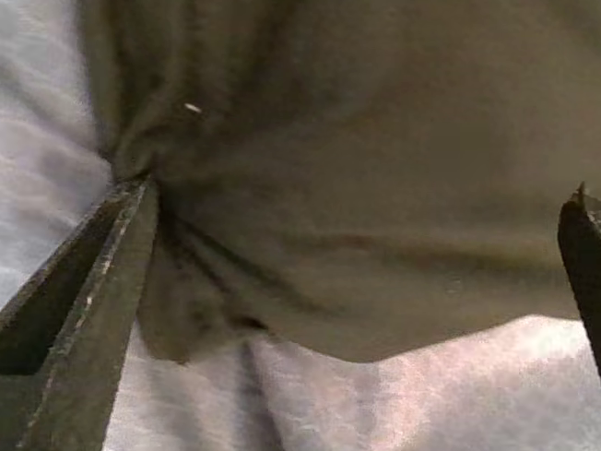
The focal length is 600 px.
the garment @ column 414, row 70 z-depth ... 12.0 centimeters
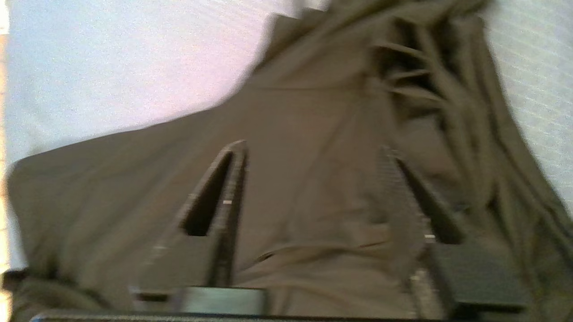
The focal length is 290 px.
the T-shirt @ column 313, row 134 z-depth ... 24.7 centimeters
